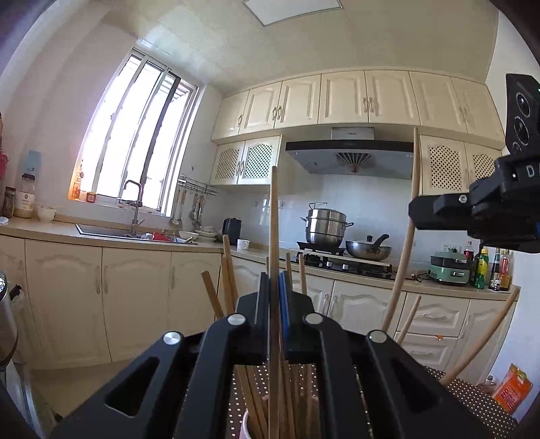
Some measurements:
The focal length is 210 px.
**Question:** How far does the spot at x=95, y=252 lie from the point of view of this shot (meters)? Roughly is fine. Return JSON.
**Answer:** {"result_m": 0.7}

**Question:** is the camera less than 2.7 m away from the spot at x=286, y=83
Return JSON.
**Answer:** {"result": true}

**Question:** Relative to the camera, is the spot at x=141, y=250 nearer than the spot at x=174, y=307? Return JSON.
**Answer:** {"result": true}

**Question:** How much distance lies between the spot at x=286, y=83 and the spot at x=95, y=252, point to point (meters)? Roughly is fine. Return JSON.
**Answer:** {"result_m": 2.0}

